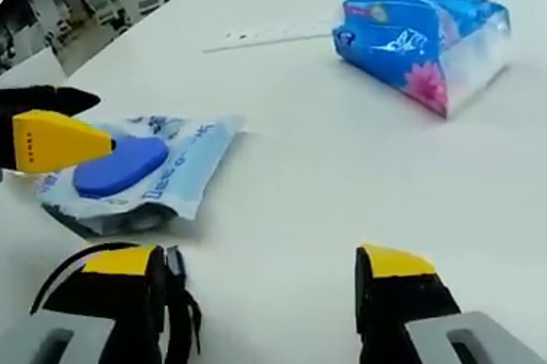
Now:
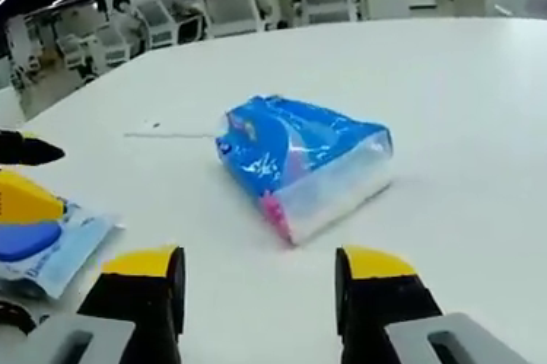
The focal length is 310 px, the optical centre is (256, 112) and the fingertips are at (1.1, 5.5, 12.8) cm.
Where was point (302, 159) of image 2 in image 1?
[453, 27]
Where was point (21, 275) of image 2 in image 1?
[135, 203]
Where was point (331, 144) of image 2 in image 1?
[472, 16]
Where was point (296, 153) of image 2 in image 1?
[447, 21]
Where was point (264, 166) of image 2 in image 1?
[405, 43]
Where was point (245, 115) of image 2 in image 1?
[370, 0]
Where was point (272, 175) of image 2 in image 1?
[416, 50]
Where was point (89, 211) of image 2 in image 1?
[200, 120]
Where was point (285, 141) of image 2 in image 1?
[431, 13]
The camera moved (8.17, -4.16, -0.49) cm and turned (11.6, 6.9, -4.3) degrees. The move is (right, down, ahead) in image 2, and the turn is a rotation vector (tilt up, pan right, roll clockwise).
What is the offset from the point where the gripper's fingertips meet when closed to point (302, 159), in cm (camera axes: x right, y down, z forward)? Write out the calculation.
Match in image 1: (453, 27)
Lens distortion: too large to triangulate
Estimated depth ~ 19.8 cm
Right of the camera = (x - centre x) * depth / focal length = (302 - 256) * 19.8 / 310 = 2.9 cm
Down from the camera = (y - centre y) * depth / focal length = (159 - 112) * 19.8 / 310 = 3.0 cm
From the fingertips = (right, down, depth) - fingertips = (2.9, 3.0, 19.8) - (1.1, 5.5, 12.8) = (1.8, -2.5, 7.0) cm
Between the fingers? no
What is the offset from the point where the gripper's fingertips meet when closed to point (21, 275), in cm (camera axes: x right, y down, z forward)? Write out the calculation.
Match in image 1: (135, 203)
Lens distortion: too large to triangulate
Estimated depth ~ 16.6 cm
Right of the camera ~ -18.8 cm
Down from the camera ~ 13.1 cm
From the fingertips = (right, down, depth) - fingertips = (-18.8, 13.1, 16.6) - (1.1, 5.5, 12.8) = (-19.9, 7.6, 3.8) cm
Between the fingers? no
